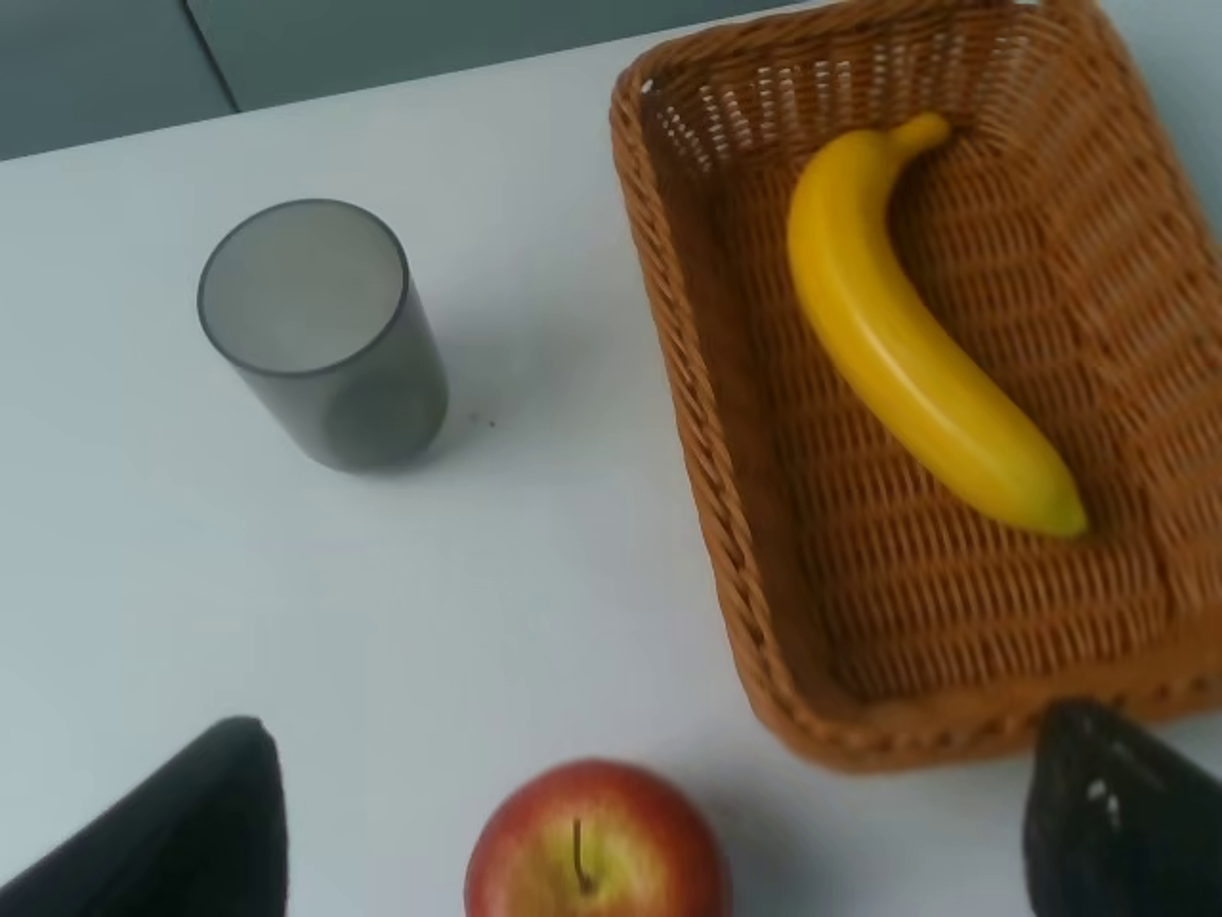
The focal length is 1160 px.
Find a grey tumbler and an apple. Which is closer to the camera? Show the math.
Grey tumbler: pixel (325, 335), depth ≈ 40.2 cm
Apple: pixel (598, 845), depth ≈ 34.6 cm
Depths: 34.6 < 40.2
Closer: apple
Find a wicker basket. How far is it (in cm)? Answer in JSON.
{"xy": [688, 383], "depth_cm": 41.7}
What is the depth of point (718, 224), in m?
0.513
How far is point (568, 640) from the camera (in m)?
0.445
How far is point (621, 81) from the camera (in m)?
0.479
